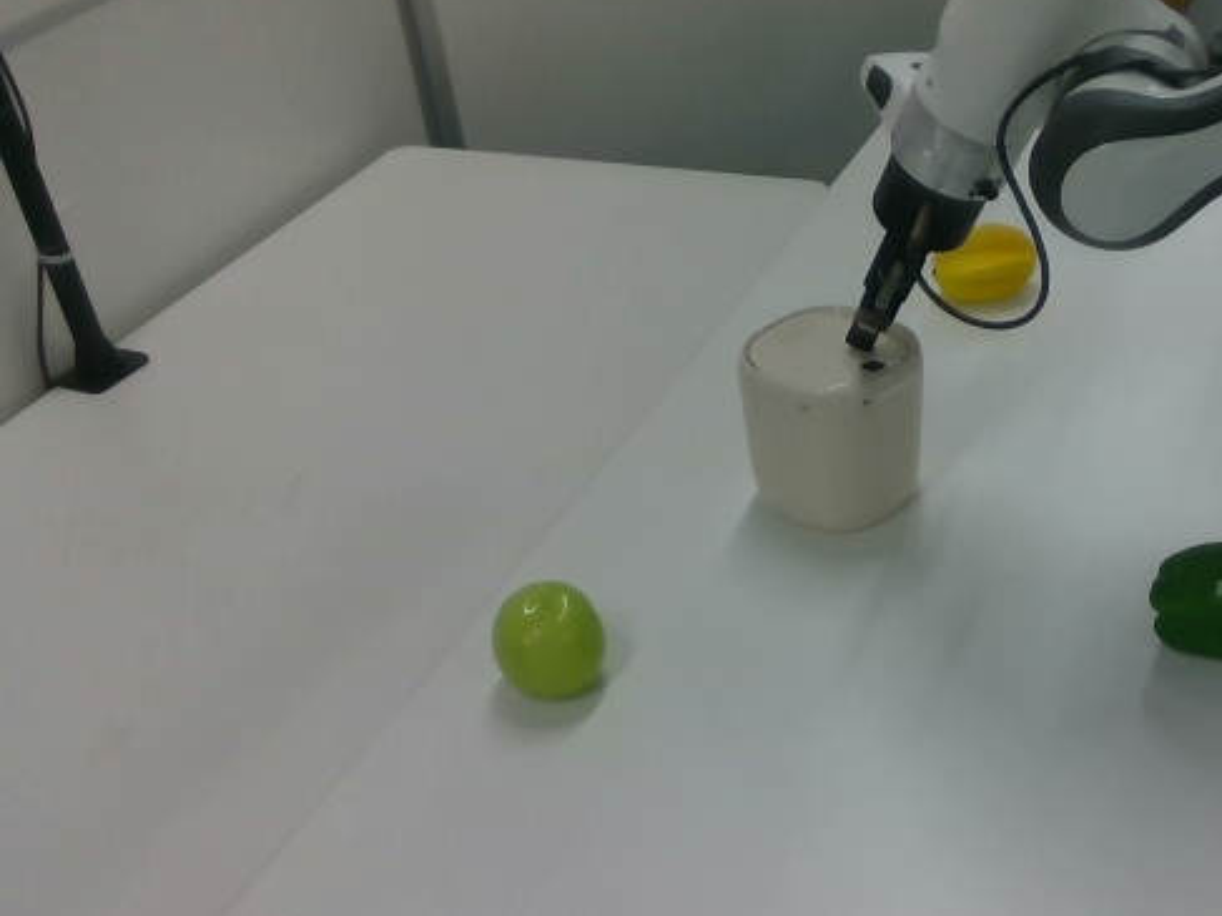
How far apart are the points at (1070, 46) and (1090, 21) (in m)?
0.019
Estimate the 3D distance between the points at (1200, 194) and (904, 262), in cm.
24.4
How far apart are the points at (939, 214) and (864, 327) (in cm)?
13.9
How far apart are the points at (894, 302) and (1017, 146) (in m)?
0.143
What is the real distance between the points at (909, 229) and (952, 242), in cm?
3.3
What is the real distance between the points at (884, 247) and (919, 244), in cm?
4.1
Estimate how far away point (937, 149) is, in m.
1.003
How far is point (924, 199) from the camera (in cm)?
104.6
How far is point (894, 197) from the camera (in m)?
1.054
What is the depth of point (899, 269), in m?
1.085
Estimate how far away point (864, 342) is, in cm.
117.2
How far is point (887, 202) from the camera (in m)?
1.062
